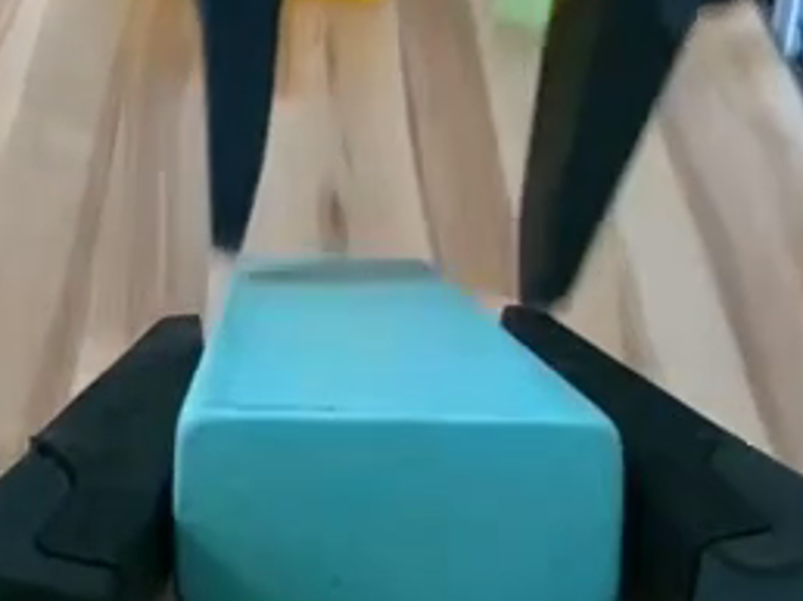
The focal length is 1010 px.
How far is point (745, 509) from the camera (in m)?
0.07
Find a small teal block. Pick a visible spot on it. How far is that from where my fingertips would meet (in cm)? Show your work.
Where the fingertips would meet: at (350, 369), depth: about 11.0 cm
Small teal block: at (396, 465), depth: about 6.6 cm
Forward = object depth - fingertip depth = 6.6 - 11.0 = -4.4 cm
Right of the fingertips: about -0.1 cm
Down from the fingertips: about -0.1 cm
Straight-line distance = sqrt(forward^2 + right^2 + down^2) = sqrt((-4.4)^2 + (-0.1)^2 + (-0.1)^2) = 4.4 cm
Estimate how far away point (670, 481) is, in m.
0.07
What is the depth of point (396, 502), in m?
0.07
